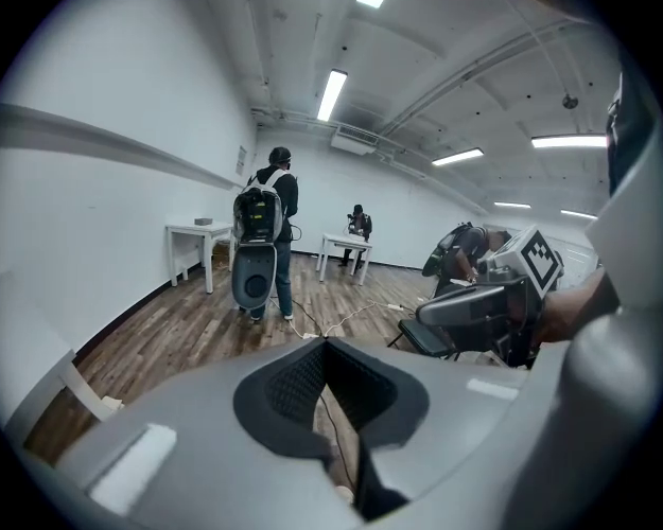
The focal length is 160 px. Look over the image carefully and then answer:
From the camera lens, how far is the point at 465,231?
1.500 metres

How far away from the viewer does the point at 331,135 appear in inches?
141.87

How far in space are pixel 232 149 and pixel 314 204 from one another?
2319mm

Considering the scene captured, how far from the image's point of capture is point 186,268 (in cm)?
173.1

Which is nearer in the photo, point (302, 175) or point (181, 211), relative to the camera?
point (181, 211)

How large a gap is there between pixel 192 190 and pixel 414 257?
590.3 centimetres

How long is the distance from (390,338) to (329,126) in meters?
4.334

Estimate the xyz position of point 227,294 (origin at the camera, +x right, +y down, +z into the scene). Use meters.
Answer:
(-1.265, 0.362, 1.733)

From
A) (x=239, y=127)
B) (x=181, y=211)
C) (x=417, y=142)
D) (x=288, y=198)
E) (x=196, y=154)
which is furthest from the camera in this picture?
(x=417, y=142)

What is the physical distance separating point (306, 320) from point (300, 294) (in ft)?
1.999

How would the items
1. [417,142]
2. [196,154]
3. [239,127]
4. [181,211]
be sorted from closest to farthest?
[196,154]
[181,211]
[239,127]
[417,142]

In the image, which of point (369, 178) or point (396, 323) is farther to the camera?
point (369, 178)

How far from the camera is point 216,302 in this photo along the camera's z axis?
1523 millimetres

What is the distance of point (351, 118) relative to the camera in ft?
9.847

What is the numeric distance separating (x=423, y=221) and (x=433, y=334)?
15.662 ft

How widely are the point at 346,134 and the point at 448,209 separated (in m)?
4.468

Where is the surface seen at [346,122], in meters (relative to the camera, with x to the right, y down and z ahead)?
(0.390, -3.532, 3.165)

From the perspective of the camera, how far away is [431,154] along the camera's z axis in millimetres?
3762

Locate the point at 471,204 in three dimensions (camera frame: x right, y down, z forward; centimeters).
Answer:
(561.1, -241.0, 500.8)

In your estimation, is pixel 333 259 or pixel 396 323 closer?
pixel 396 323

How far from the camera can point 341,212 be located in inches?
169.00

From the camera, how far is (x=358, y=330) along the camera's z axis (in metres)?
1.706

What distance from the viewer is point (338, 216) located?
14.142 feet
